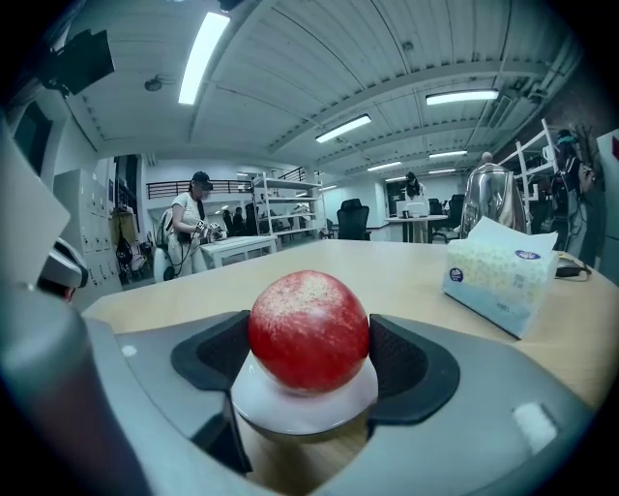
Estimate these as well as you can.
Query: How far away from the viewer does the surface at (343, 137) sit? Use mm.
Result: Approximately 3191 mm
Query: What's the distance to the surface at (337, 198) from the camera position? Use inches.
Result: Approximately 232.4 in
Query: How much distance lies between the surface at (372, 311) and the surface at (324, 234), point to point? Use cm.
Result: Approximately 446.9 cm
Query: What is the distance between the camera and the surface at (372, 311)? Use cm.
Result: Approximately 17.2 cm
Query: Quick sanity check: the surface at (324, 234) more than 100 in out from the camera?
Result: Yes
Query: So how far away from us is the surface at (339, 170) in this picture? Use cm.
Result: Approximately 532.1 cm
